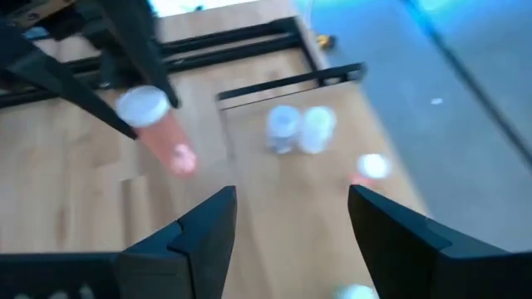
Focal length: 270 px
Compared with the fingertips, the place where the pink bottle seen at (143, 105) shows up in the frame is higher.
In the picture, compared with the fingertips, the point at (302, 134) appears higher.
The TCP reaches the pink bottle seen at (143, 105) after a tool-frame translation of 8.2 cm left, 2.6 cm up and 5.3 cm forward.
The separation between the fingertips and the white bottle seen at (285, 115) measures 19.0 cm.
